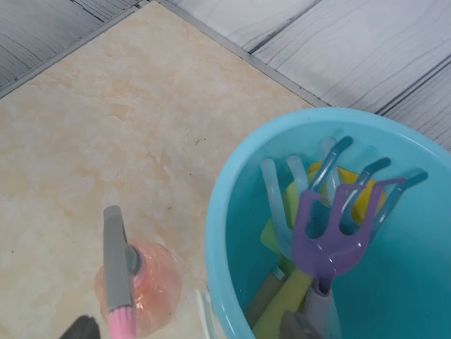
Distance from the fingertips to the blue bucket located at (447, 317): 24.7 centimetres.
